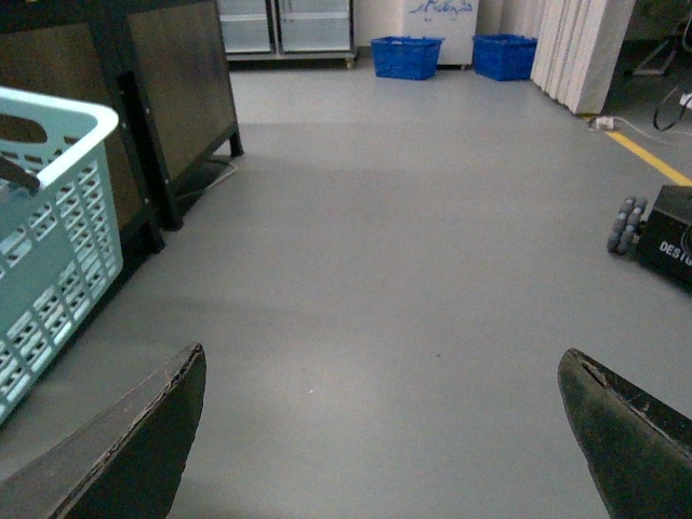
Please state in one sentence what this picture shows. The picture shows a smooth grey floor in an indoor space, with baskets, dark-framed panels and other equipment around its edges and two dark gripper fingers in the foreground.
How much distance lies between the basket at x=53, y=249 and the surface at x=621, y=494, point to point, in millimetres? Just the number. 430
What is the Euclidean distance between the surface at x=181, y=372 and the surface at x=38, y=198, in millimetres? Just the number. 334
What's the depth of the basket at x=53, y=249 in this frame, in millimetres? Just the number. 374
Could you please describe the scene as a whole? The scene is an indoor area with a largely clear grey floor, framed at the bottom by two dark gripper fingers. A pale green perforated basket and dark-framed brown panels stand on the left, while a black object with white lettering lies on the right near a strip of yellow floor marking. In the background, two blue bins sit near a glass-fronted unit and a white surface with blue writing.
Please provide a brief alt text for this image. Gripper fingers above an open grey floor
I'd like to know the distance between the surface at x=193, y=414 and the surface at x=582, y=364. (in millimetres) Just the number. 83
